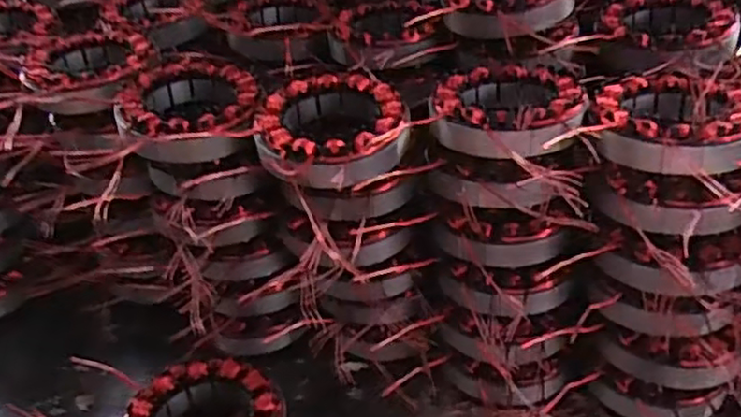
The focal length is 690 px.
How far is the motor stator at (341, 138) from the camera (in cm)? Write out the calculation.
Endpoints: (254, 135), (409, 134)
True size ~ 9.0 cm
Size in the image = sqrt((409 - 254)**2 + (135 - 134)**2) = 155 px
Depth = focal length * true size / size in the image = 690 * 9.0 / 155 = 40.1 cm
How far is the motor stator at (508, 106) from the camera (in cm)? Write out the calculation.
Endpoints: (428, 109), (587, 109)
True size ~ 9.0 cm
Size in the image = 587 - 428 = 159 px
Depth = focal length * true size / size in the image = 690 * 9.0 / 159 = 39.1 cm
